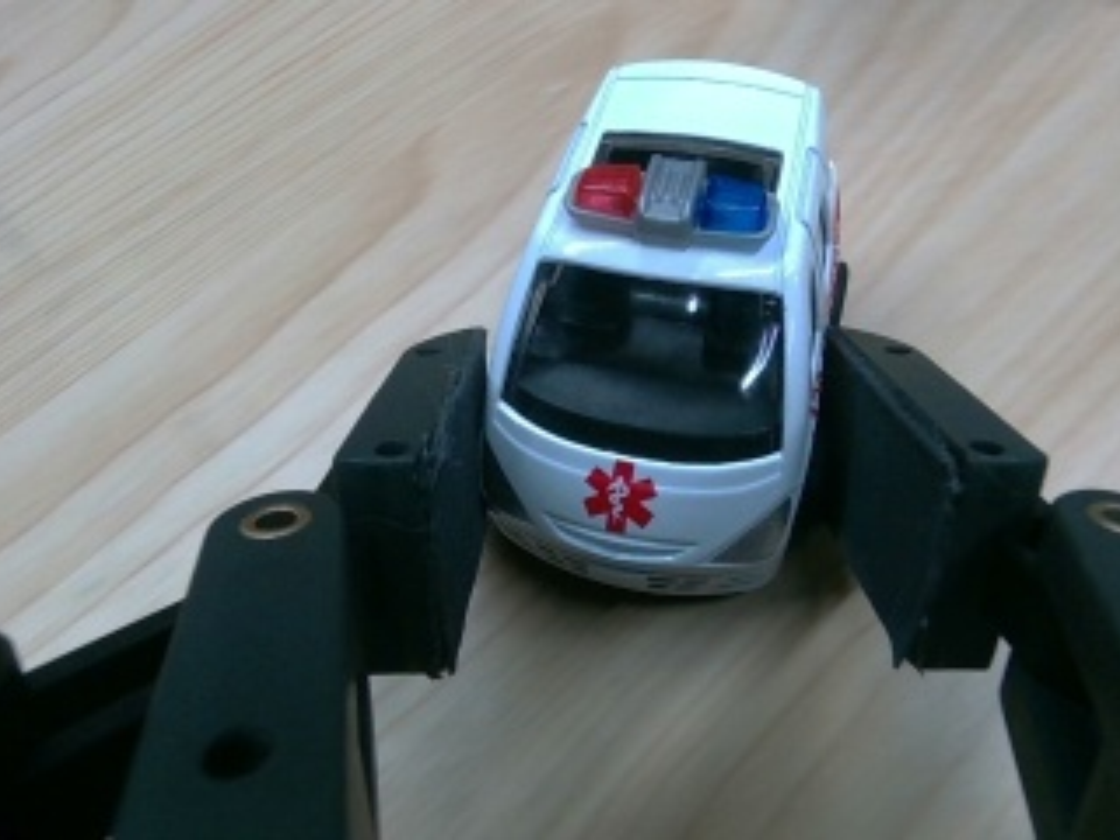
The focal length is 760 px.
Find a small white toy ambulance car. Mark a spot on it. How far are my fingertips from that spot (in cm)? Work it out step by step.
Where the fingertips would meet: pixel (642, 386), depth: about 10.8 cm
Small white toy ambulance car: pixel (677, 288), depth: about 8.7 cm
Ahead = object depth - fingertip depth = 8.7 - 10.8 = -2.1 cm
Right of the fingertips: about 0.3 cm
Down from the fingertips: about -1.0 cm
Total distance = sqrt(ahead^2 + right^2 + down^2) = sqrt((-2.1)^2 + 0.3^2 + (-1.0)^2) = 2.3 cm
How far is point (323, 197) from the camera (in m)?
0.142
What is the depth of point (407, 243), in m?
0.135
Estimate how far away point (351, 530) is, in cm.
7.3
